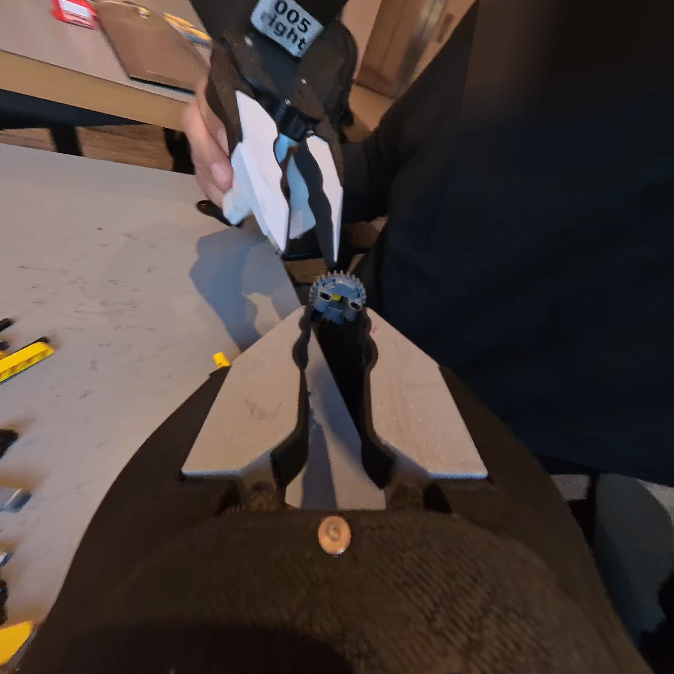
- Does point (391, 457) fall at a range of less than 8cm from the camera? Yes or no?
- Yes.
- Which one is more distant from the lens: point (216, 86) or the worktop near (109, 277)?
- The worktop near (109, 277).
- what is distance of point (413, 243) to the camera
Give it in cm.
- 26.0cm.
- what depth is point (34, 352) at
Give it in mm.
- 182mm.
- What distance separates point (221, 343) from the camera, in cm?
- 24.4cm.
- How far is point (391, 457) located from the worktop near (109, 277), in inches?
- 11.2in.
